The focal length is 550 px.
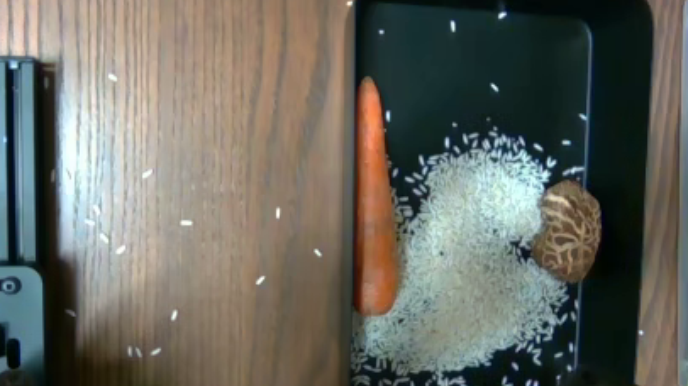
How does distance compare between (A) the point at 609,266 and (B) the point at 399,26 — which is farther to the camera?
(A) the point at 609,266

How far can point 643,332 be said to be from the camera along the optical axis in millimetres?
402

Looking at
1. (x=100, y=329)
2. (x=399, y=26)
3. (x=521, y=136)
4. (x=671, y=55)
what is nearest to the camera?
(x=100, y=329)

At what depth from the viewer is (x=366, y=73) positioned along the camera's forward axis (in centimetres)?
32.8

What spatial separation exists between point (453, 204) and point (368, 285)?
0.260 ft

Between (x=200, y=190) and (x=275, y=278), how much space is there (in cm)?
6.8

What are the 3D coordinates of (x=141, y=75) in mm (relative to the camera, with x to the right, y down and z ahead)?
(-111, -65, 295)

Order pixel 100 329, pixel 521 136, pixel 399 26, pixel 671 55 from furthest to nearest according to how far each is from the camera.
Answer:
pixel 671 55 > pixel 521 136 > pixel 399 26 > pixel 100 329

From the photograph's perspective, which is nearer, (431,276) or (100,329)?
(100,329)

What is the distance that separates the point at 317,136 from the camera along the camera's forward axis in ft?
1.068

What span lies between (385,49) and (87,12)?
168mm

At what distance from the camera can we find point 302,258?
0.328 m

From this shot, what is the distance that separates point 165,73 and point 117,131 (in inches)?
1.62

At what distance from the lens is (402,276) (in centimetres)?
34.2

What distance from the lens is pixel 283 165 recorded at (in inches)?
12.63

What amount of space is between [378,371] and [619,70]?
0.783 ft

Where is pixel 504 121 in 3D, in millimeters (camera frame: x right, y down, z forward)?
(100, -45, 355)

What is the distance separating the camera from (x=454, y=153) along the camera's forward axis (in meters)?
0.347

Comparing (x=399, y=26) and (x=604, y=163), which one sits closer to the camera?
(x=399, y=26)

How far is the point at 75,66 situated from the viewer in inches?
11.22

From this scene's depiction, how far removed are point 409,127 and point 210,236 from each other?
0.441 ft

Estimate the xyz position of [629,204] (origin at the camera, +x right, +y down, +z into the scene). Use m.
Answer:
(0.177, 0.007, 0.356)

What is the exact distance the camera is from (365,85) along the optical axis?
0.315 metres
